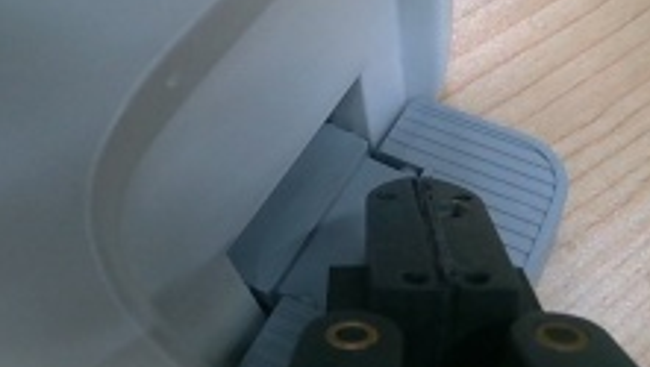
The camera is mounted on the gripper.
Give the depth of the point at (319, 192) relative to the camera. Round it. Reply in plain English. The camera is separated from the point at (319, 192) by 0.12 m.
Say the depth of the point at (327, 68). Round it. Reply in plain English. The estimated depth of the point at (327, 68) from the camera is 0.10 m.
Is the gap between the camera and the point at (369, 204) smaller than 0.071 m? no
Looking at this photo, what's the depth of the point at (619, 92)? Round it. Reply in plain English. The point at (619, 92) lies at roughly 0.14 m from the camera.
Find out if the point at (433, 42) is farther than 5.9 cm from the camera yes
